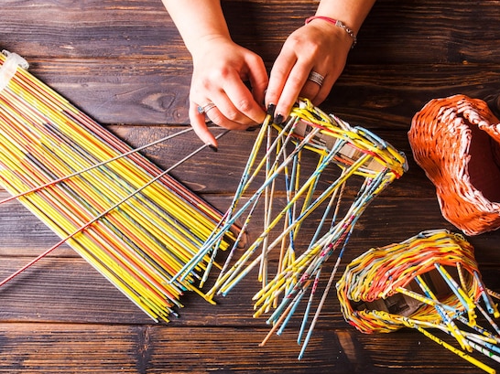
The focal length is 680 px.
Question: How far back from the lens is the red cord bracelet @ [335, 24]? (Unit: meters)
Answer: 0.986 m.

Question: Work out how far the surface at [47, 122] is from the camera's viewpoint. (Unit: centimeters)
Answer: 105.8 cm.

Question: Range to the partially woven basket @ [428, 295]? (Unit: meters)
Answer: 0.876 m.

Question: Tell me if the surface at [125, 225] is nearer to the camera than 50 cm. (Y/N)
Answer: N.

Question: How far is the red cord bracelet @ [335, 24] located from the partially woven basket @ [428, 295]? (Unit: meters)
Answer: 0.409 m.

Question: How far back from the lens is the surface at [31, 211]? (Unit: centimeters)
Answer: 106.3 cm.

